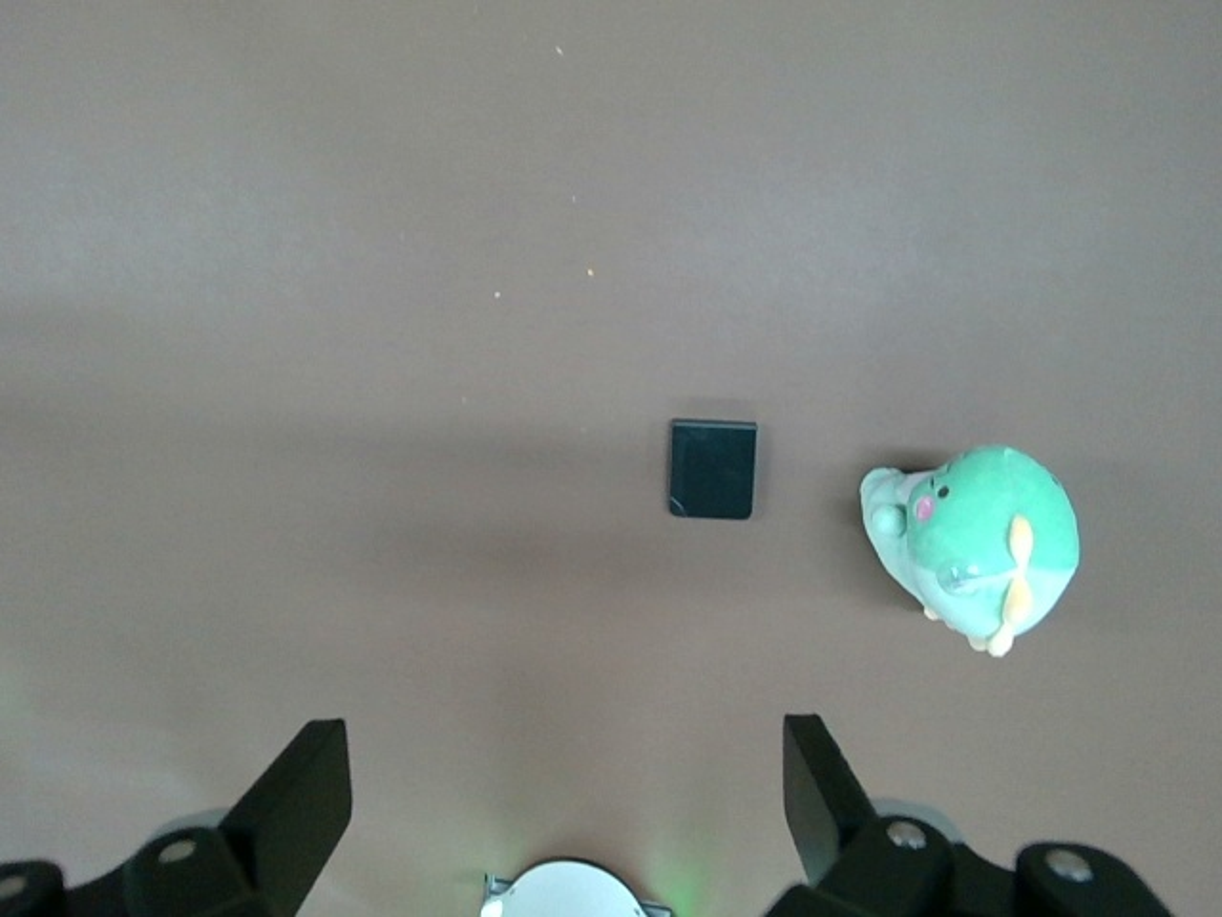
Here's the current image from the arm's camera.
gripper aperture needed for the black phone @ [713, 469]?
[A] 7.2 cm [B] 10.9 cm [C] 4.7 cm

A

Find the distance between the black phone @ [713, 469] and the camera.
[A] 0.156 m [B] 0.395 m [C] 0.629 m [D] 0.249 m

C

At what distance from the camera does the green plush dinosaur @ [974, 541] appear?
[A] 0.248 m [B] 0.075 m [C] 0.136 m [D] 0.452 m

D

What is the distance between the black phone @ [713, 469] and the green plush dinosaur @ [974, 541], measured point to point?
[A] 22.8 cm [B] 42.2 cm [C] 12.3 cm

A

